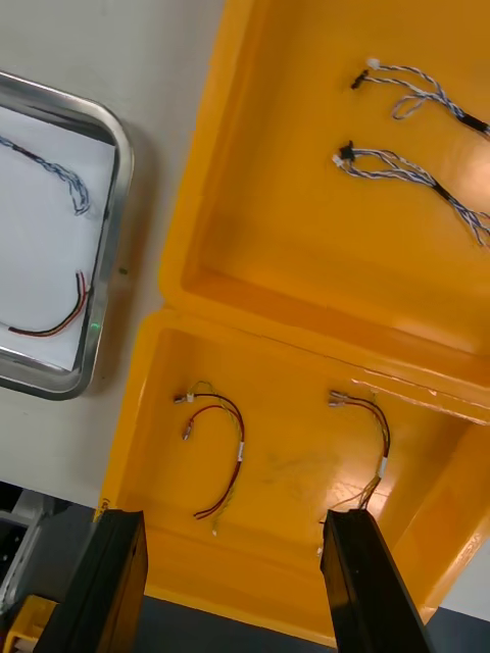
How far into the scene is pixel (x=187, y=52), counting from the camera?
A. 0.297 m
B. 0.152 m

A

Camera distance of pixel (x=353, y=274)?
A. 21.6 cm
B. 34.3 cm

B

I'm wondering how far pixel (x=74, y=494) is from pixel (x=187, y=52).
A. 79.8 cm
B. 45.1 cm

B

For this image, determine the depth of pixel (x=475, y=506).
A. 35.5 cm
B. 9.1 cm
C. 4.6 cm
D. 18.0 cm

A

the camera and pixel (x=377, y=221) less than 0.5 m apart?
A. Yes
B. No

A

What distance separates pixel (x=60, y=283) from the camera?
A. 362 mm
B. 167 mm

A

